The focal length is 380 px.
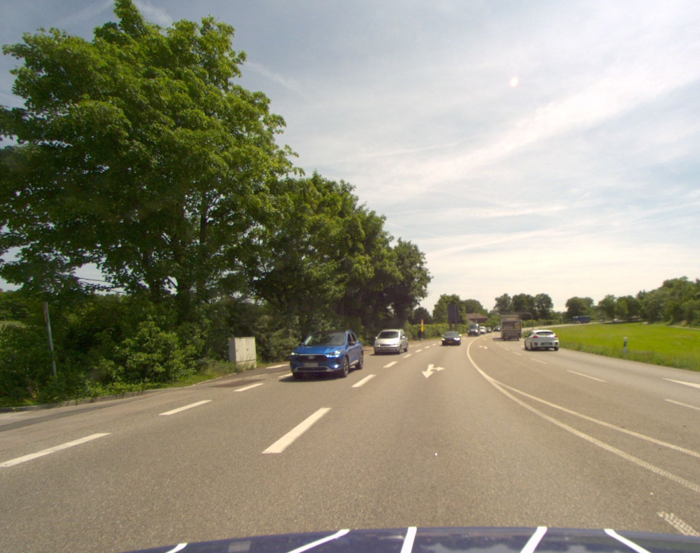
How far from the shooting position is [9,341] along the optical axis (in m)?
12.3

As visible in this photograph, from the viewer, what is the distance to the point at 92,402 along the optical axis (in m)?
11.5

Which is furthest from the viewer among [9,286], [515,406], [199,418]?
[9,286]

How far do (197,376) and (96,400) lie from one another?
11.5 feet

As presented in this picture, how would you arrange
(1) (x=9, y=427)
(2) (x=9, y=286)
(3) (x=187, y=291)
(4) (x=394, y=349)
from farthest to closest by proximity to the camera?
(4) (x=394, y=349)
(3) (x=187, y=291)
(2) (x=9, y=286)
(1) (x=9, y=427)

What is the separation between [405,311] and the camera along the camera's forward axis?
47.5 m

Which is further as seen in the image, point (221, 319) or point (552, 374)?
point (221, 319)

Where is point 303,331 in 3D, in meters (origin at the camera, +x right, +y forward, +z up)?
(-2.46, 22.23, -3.12)

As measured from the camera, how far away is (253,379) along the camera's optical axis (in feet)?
47.6

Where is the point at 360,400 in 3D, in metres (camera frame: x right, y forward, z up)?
(0.28, 9.14, -3.00)

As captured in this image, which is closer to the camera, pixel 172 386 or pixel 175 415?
pixel 175 415

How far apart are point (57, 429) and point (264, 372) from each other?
27.3 ft

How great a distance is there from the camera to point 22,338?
1219cm

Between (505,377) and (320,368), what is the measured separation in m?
6.13

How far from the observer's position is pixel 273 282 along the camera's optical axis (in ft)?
69.2

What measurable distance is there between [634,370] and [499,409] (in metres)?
9.07

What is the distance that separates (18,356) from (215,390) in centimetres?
503

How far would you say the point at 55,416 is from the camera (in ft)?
33.9

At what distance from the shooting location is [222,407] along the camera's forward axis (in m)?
9.34

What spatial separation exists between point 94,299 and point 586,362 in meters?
18.9

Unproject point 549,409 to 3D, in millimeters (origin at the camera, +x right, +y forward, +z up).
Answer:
(3995, 6832, -2603)

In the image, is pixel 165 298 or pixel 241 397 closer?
pixel 241 397

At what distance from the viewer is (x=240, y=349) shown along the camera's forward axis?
1645 cm
